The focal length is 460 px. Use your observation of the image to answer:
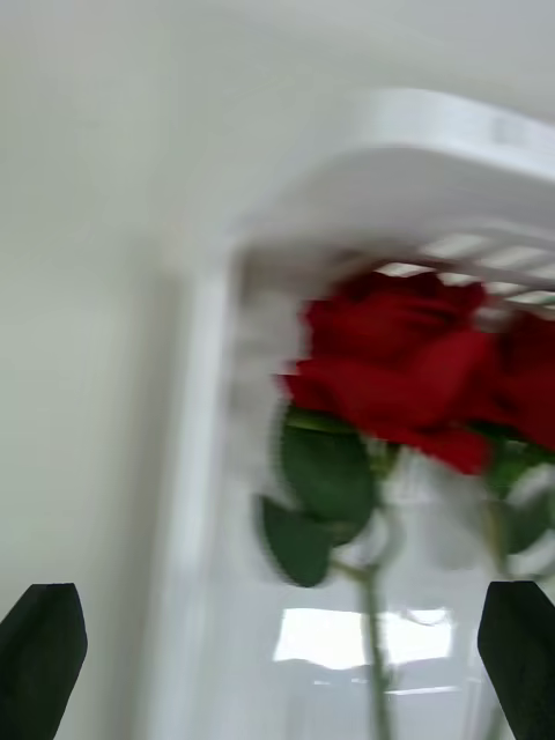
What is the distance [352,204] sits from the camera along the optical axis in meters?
0.141

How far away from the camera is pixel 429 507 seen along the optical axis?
243 mm

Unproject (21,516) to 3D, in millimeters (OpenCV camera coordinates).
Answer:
(-110, 64, 198)

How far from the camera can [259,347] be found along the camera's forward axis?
0.714 feet

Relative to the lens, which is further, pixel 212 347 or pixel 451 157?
pixel 212 347

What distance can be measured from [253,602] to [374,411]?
121 millimetres

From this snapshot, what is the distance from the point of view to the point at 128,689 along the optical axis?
0.702 ft

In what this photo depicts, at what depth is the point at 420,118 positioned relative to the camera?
109mm

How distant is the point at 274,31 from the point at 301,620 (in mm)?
289

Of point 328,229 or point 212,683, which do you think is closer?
point 328,229

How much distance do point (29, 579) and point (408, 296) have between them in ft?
0.663

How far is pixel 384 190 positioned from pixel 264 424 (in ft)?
0.406

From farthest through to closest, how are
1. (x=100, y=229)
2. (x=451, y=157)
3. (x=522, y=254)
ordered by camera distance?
(x=100, y=229) > (x=522, y=254) > (x=451, y=157)

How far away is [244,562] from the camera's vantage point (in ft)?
0.726

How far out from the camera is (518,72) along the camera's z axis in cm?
24.8

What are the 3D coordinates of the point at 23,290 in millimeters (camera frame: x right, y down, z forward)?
(-106, -35, 193)

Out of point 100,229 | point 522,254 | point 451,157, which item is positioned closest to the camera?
point 451,157

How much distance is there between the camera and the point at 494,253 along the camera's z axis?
16.0cm

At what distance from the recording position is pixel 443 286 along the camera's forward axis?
0.576 ft

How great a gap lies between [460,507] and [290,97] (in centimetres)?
22.9

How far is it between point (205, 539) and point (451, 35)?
0.944ft

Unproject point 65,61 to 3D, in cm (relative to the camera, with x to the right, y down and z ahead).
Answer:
(-8.8, -13.3, 19.2)

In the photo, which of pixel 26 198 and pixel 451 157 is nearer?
pixel 451 157
